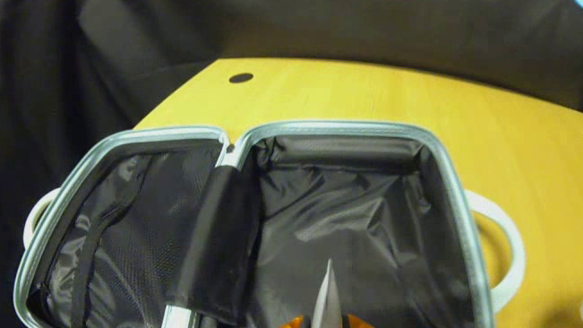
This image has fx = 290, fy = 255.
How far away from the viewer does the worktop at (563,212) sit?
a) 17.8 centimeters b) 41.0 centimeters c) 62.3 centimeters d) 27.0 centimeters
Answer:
d
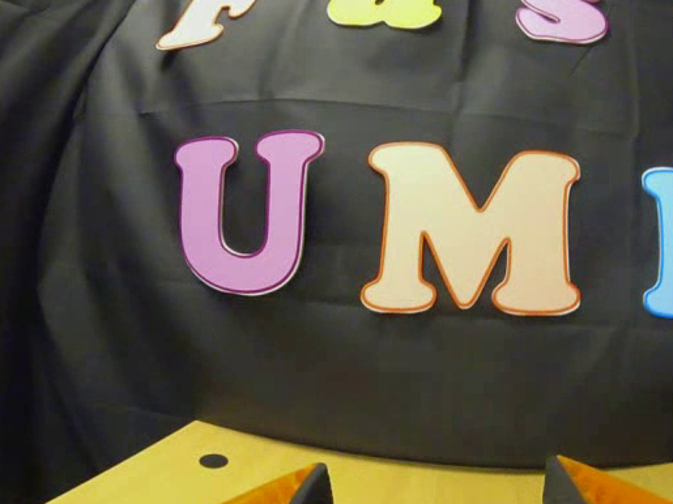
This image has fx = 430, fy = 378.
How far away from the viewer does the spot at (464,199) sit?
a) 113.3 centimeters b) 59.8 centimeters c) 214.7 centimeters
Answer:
b
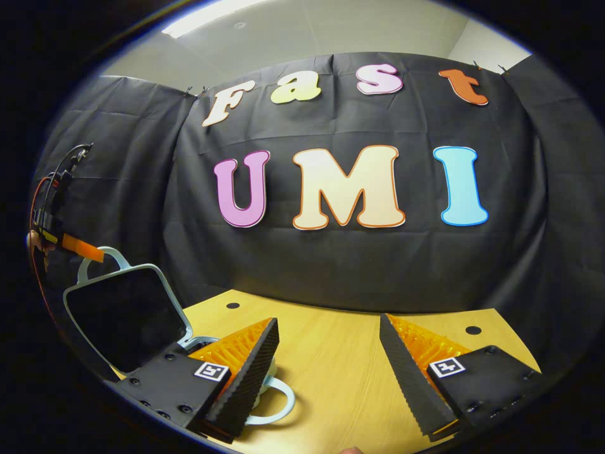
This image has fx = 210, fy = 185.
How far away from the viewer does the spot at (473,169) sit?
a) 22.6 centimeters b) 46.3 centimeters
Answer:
b
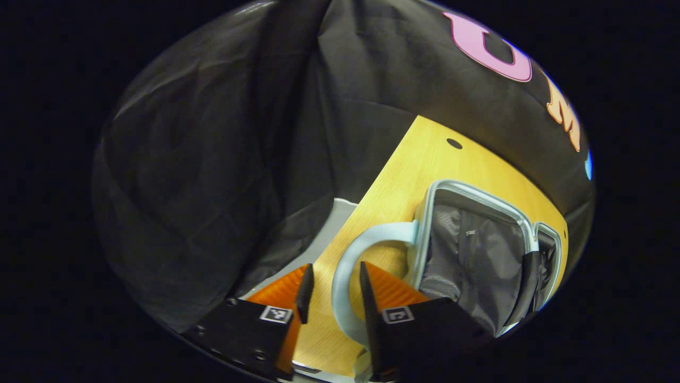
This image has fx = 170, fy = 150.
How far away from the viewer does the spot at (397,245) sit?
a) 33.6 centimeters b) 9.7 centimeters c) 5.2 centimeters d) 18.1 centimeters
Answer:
d
